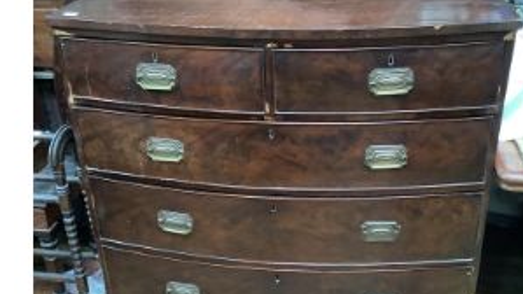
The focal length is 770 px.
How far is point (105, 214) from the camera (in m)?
2.01
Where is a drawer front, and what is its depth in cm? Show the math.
Location: (287, 151)
Edges: (84, 147), (483, 158)
Span in the image = √((483 − 84)² + (158 − 147)²) = 399 px
Real span ≈ 93.1 cm
Distance = focal length × real span / span in the image = 770 × 93.1 / 399 = 179.7 cm
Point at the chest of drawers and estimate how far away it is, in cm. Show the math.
Location: (289, 161)
Edges: (65, 105), (485, 210)
Span in the image = √((485 − 65)² + (210 − 105)²) = 433 px
Real span ≈ 103.0 cm
Distance = focal length × real span / span in the image = 770 × 103.0 / 433 = 183.2 cm
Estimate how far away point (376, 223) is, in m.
1.87
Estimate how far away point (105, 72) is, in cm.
181.1
